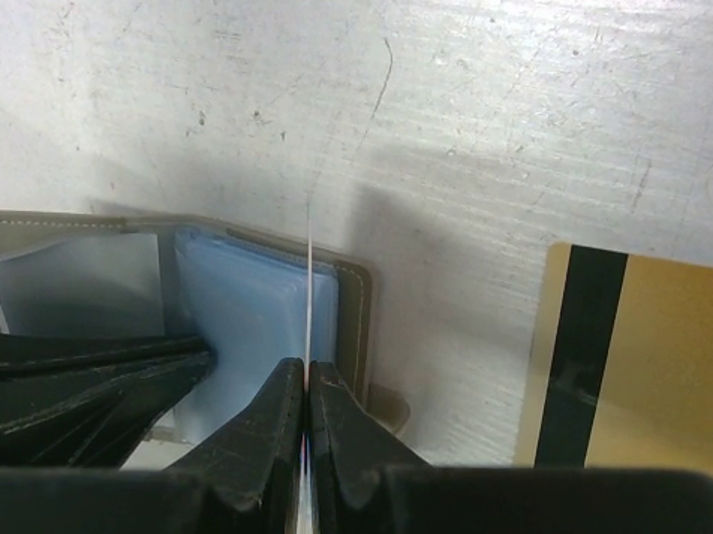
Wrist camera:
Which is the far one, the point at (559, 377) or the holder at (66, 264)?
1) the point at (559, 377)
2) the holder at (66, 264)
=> 2
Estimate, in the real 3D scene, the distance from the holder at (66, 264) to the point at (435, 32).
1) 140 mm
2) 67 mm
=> 1
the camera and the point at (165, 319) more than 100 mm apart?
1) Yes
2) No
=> 1
